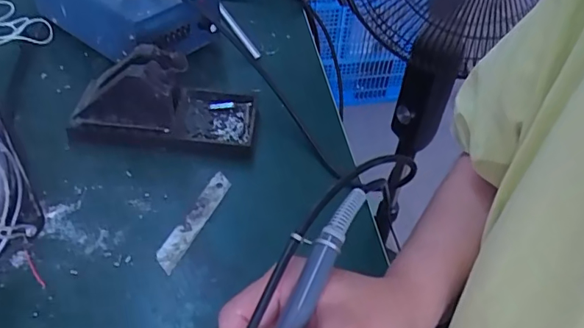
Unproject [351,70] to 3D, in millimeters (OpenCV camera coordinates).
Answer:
(194, -304, 1639)

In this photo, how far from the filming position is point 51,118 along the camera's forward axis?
0.458 metres

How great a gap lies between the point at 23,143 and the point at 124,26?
13.7 cm

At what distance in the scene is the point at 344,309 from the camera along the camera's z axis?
249 millimetres

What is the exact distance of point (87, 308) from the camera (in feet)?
1.102

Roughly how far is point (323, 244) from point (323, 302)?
29 mm

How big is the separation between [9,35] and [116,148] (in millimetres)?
213

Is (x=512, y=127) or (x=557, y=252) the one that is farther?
(x=512, y=127)

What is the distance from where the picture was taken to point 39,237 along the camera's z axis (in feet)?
1.219

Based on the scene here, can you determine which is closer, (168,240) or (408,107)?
(168,240)

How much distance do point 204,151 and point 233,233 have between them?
0.264ft

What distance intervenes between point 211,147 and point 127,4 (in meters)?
0.161

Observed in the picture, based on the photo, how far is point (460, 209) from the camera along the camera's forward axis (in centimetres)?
34.2

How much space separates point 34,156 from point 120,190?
0.082 metres

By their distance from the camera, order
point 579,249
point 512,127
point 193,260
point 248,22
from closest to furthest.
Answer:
point 579,249 → point 512,127 → point 193,260 → point 248,22

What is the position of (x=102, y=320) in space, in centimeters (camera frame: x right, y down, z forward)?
(-12.4, 10.2, 33.1)

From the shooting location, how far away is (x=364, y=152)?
1607mm

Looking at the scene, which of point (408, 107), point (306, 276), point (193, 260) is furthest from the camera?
point (408, 107)

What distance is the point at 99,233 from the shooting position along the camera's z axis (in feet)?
1.235

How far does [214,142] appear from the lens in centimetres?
44.2

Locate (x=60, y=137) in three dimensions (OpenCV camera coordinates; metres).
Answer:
(-0.200, -0.023, 0.437)

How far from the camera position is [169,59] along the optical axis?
426 mm
